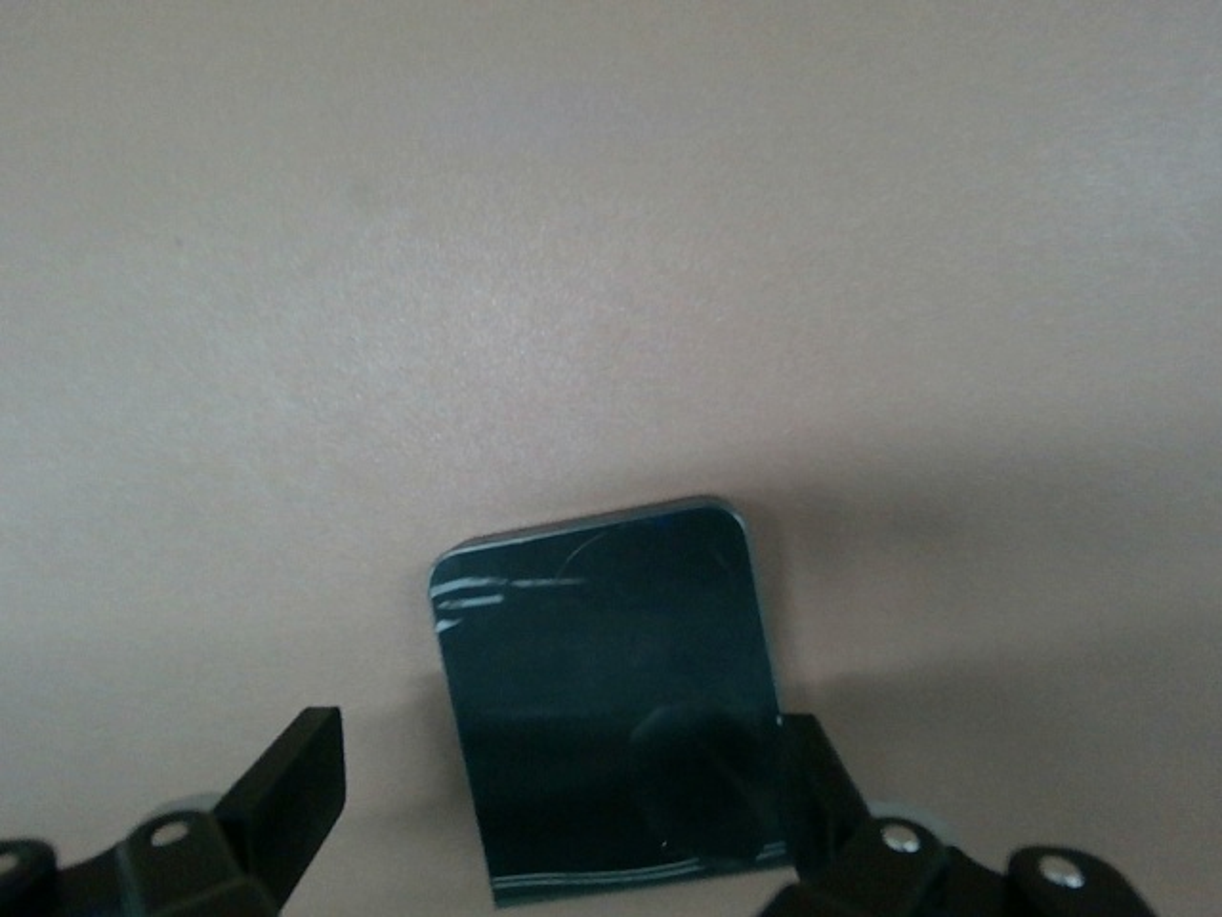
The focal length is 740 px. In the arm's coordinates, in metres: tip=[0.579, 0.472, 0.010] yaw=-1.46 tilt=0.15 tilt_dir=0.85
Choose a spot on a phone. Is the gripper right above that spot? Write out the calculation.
Phone: pixel (608, 669)
Where the gripper would land: (567, 730)
Error right in the image ≈ 0.009 m
Error up in the image ≈ 0.014 m
Image right, in the arm's axes = (cos(yaw), sin(yaw)) = (cos(-1.46), sin(-1.46)) = (0.111, -0.994)
Image up, in the arm's axes = (-sin(yaw), cos(yaw)) = (0.994, 0.111)
Move = error right * image right + error up * image up = 0.009 * (0.111, -0.994) + 0.014 * (0.994, 0.111) = (0.015, -0.007) m
Target = tip + move = (0.579, 0.472) + (0.015, -0.007) = (0.594, 0.465) m
Length of the move = sqrt(0.015^2 + (-0.007)^2) = 0.017 m
Lined up (within 0.02 m)? 0.017 < 0.02, so yes
